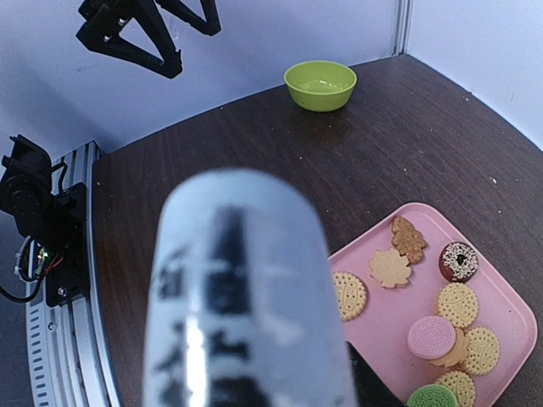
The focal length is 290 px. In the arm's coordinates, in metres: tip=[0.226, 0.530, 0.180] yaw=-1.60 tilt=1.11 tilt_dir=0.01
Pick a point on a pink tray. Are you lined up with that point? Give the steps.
Pink tray: at (377, 334)
Going straight down, the gripper lands at: (296, 383)
Error right in the image: about 0.077 m
Error up in the image: about 0.038 m
Image right, in the arm's axes = (cos(yaw), sin(yaw)) = (cos(-1.60), sin(-1.60)) = (-0.029, -1.000)
Image up, in the arm's axes = (-sin(yaw), cos(yaw)) = (1.000, -0.029)
Move = error right * image right + error up * image up = 0.077 * (-0.029, -1.000) + 0.038 * (1.000, -0.029) = (0.036, -0.078) m
Goal = tip + move = (0.226, 0.530) + (0.036, -0.078) = (0.262, 0.452) m
Length of the move = sqrt(0.036^2 + (-0.078)^2) = 0.086 m
Lined up (within 0.02 m)? 0.086 >= 0.02, so no
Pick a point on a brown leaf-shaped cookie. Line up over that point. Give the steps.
Brown leaf-shaped cookie: at (410, 242)
Going straight down, the gripper lands at: (296, 383)
Error right in the image: about 0.125 m
Error up in the image: about 0.126 m
Image right, in the arm's axes = (cos(yaw), sin(yaw)) = (cos(-1.60), sin(-1.60)) = (-0.029, -1.000)
Image up, in the arm's axes = (-sin(yaw), cos(yaw)) = (1.000, -0.029)
Move = error right * image right + error up * image up = 0.125 * (-0.029, -1.000) + 0.126 * (1.000, -0.029) = (0.122, -0.129) m
Goal = tip + move = (0.226, 0.530) + (0.122, -0.129) = (0.348, 0.401) m
Length of the move = sqrt(0.122^2 + (-0.129)^2) = 0.178 m
Lined up already (within 0.02 m)? 0.178 >= 0.02, so no
